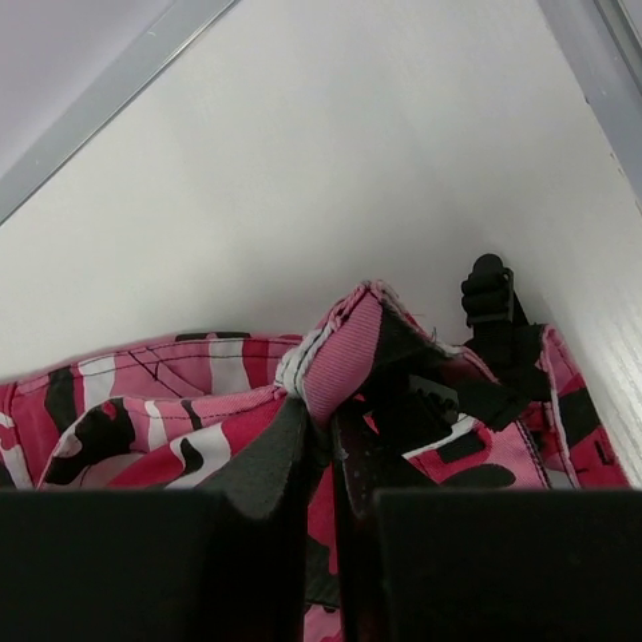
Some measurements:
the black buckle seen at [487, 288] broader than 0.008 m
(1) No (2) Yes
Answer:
(2)
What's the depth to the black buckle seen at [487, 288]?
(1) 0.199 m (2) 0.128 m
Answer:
(1)
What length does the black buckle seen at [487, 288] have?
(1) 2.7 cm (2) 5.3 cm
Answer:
(1)
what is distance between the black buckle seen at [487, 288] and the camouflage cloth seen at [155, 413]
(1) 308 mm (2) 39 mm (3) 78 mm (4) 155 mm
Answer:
(4)
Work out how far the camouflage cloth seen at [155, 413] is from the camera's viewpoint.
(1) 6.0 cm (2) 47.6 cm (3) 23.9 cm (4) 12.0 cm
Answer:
(3)
